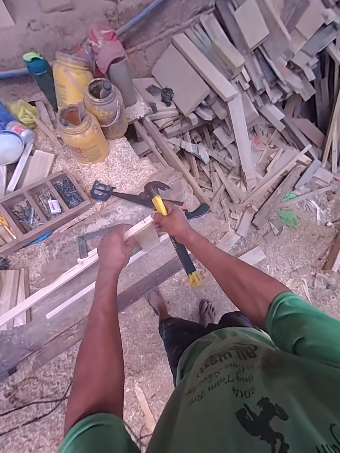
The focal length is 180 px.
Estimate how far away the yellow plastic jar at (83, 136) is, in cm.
78.5
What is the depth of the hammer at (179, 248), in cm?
53.8
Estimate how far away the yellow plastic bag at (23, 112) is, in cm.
86.8
